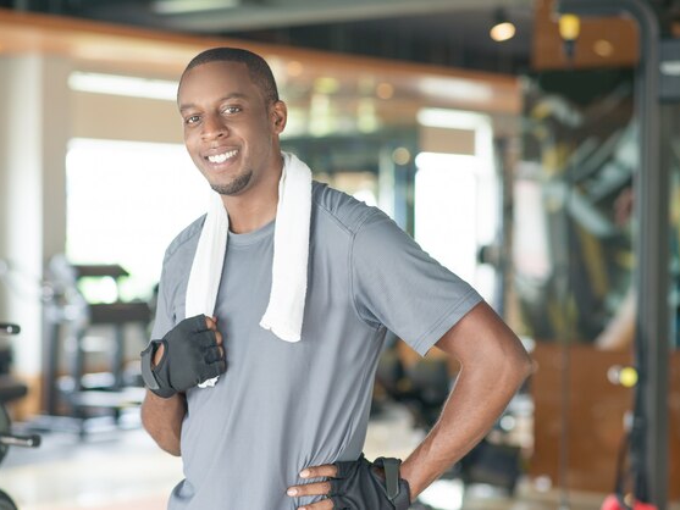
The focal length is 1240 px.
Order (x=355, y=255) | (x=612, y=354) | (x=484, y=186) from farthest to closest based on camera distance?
(x=484, y=186), (x=612, y=354), (x=355, y=255)

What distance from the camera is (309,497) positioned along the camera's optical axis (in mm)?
1870

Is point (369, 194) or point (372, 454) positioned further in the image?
point (369, 194)

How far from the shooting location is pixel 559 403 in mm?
6486

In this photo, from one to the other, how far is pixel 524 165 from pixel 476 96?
7.85 ft

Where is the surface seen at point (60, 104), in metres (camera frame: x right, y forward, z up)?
(-1.93, 8.54, 1.04)

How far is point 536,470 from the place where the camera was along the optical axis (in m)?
6.58

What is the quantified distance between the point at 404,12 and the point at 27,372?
11.7ft

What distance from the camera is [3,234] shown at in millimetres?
8270

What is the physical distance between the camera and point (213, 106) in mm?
1884

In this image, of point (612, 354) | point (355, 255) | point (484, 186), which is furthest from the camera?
point (484, 186)

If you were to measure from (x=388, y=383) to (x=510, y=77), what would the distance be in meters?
1.93

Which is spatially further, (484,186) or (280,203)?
(484,186)

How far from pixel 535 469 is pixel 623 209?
146 cm

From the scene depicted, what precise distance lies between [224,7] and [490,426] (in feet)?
20.8

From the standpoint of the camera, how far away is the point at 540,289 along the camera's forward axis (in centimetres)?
651

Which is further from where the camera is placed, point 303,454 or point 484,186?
point 484,186

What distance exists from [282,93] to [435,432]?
7.13 meters

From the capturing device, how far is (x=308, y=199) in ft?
6.23

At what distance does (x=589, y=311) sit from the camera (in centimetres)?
639

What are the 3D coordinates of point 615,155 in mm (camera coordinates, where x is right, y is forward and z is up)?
(1410, 6322, 508)

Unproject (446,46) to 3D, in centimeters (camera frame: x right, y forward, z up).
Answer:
(75, 871, 147)

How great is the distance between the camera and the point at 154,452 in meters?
7.51
